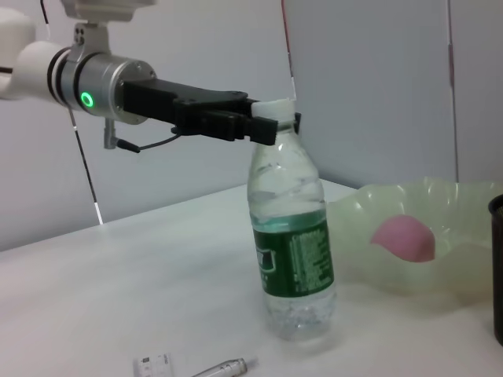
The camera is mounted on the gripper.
[request] From the image, estimate how long the bottle at 285,188 really is. Round it.
[reply] 20 cm
[request] From this vantage point, how far off is the bottle at 285,188? Round it.
[reply] 36 cm
[request] Would a ruler show the bottle at 285,188 as wider than 10 cm?
[reply] no
